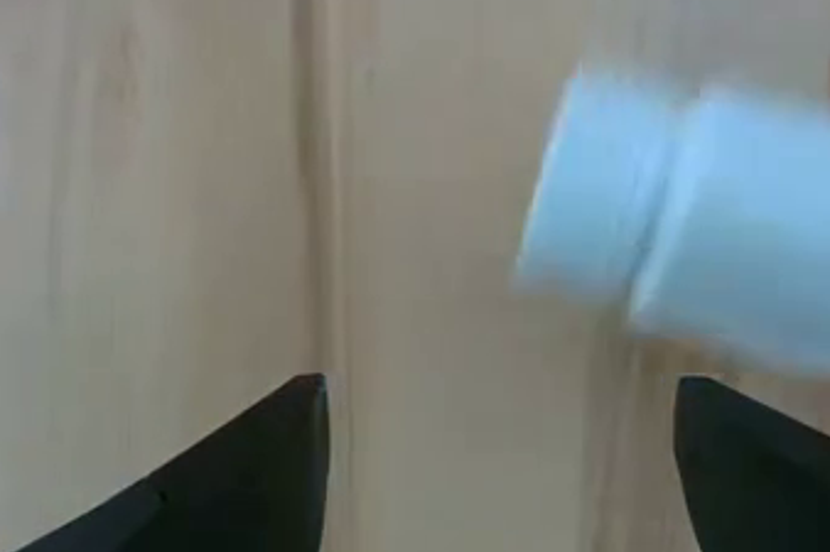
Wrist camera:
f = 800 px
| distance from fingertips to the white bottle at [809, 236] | 2.1 inches |
